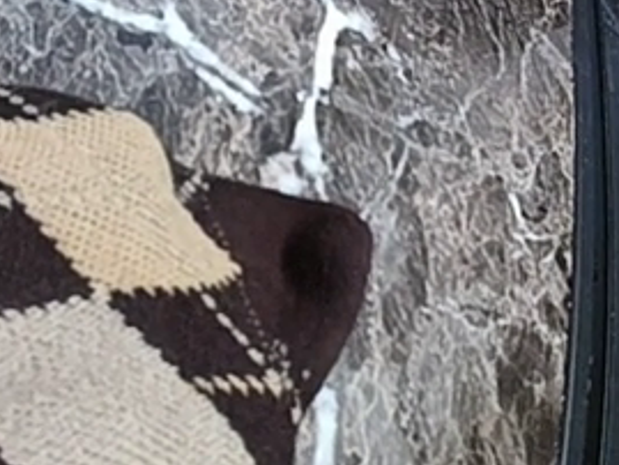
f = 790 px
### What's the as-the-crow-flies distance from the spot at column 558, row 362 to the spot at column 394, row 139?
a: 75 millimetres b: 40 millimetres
a

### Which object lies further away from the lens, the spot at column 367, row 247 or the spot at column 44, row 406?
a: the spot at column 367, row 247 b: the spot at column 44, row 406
a

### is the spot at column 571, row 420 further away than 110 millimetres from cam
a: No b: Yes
b

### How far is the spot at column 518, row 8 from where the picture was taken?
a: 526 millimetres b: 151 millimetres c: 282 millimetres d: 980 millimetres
c

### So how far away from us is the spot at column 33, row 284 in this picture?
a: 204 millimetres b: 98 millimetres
b

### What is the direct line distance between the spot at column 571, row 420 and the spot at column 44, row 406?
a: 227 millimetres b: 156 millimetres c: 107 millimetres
b

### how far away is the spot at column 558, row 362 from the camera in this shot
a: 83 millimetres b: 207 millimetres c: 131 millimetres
b

